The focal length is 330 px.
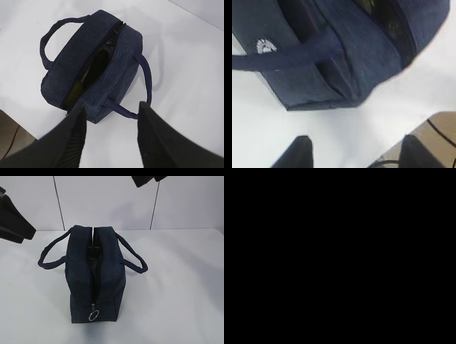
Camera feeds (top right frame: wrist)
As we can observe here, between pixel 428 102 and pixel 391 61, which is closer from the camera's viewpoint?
pixel 391 61

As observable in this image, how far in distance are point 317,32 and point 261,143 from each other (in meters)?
0.19

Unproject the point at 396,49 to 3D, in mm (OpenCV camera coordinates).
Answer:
(37, -24, 236)

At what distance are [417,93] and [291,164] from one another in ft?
1.31

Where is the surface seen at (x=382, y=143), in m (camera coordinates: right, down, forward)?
(0.050, 0.078, 0.441)

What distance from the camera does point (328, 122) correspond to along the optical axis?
0.40 metres

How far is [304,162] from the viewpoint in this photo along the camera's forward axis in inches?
3.98

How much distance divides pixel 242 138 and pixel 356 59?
18.7 centimetres

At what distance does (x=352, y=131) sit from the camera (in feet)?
1.38

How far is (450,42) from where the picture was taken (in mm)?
519

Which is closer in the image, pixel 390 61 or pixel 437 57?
pixel 390 61

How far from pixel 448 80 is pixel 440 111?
5.0 cm

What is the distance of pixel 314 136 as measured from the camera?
0.39 meters

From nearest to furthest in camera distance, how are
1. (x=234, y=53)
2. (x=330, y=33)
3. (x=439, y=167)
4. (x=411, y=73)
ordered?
1. (x=439, y=167)
2. (x=330, y=33)
3. (x=234, y=53)
4. (x=411, y=73)

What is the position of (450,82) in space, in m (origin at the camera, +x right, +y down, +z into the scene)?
(0.163, -0.003, 0.513)

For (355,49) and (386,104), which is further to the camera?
(386,104)

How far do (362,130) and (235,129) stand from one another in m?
0.16

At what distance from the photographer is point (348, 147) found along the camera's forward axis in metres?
0.41

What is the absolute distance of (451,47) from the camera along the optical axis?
1.700 ft

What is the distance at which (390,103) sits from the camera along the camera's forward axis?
0.45m

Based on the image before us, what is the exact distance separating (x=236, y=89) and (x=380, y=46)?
184 mm

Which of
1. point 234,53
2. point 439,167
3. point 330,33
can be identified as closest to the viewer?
point 439,167

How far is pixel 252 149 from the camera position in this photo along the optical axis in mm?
357
